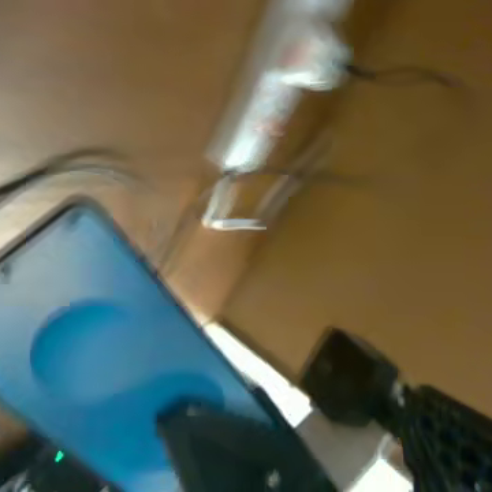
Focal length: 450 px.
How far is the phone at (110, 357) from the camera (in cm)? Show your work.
True size ≈ 7.3 cm
Edge pixels: (28, 425), (178, 302)
Size in the image = sqrt((178 - 28)^2 + (425 - 302)^2) = 194 px
Depth = focal length * true size / size in the image = 450 * 7.3 / 194 = 16.9 cm
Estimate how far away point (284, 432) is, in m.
0.21
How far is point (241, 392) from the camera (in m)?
0.20
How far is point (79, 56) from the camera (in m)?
0.25
